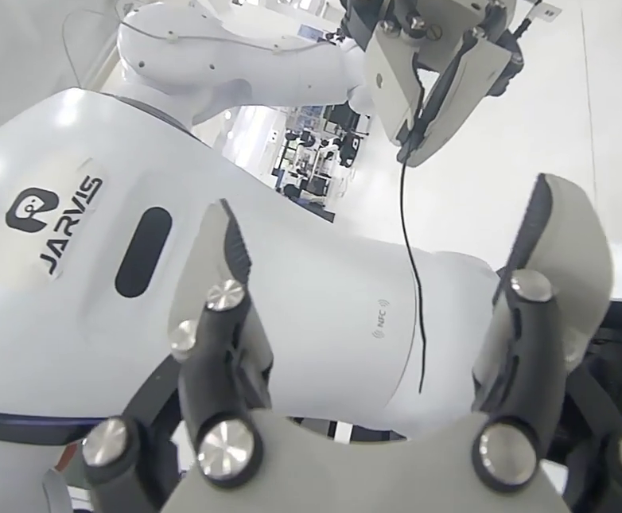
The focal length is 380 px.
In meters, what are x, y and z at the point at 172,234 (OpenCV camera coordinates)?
(-0.107, -0.018, 0.322)

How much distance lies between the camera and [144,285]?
0.31 meters

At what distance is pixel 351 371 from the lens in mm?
388

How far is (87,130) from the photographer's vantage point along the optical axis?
0.32 meters

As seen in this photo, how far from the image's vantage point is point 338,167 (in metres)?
4.74

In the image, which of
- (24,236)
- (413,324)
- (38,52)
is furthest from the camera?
(38,52)

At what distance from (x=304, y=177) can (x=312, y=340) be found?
4597mm

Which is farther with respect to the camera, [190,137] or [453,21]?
[190,137]

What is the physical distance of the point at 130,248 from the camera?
30.2 cm

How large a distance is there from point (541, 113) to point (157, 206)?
180.0 centimetres

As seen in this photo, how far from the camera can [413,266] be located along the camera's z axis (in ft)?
1.42

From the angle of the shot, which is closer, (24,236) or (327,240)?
(24,236)

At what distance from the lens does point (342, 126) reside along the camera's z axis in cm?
437.3

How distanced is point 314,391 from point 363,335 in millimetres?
72

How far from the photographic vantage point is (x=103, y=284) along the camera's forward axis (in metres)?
0.29

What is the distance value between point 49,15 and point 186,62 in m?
4.82

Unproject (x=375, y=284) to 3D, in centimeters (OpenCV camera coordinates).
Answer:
(7.5, 2.9, 40.6)
